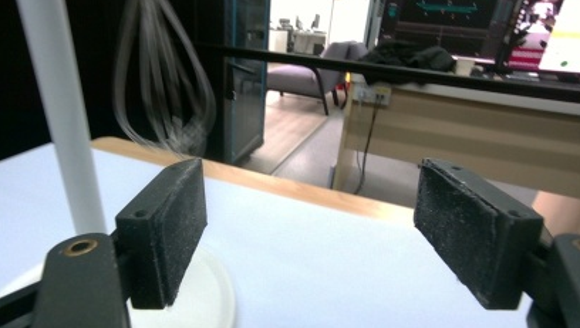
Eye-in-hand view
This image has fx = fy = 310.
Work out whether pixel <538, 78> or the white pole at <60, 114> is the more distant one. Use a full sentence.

From the camera's viewpoint, the farther of pixel <538, 78> and the white pole at <60, 114> is pixel <538, 78>.

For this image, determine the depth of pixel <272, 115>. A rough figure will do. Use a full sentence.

The picture puts pixel <272, 115> at a depth of 3.21 metres.

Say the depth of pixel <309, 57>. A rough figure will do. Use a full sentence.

The camera sees pixel <309, 57> at a depth of 1.12 metres.

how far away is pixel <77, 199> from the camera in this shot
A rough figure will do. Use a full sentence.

The distance from the camera to pixel <77, 199> is 0.20 metres.

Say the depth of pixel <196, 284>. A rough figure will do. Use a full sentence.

Looking through the camera, pixel <196, 284> is about 0.29 metres away.

